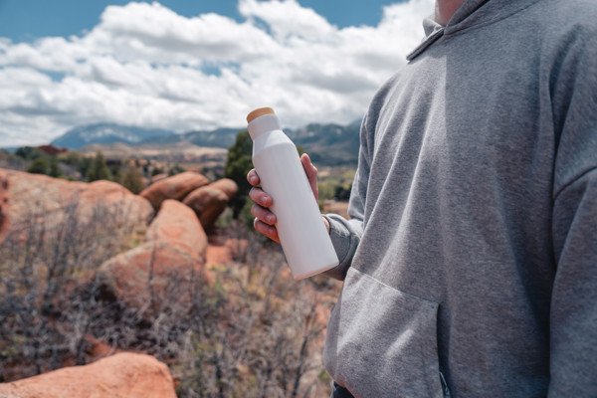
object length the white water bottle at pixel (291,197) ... 9.1 inches.
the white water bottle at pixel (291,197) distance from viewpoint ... 26.4 inches.
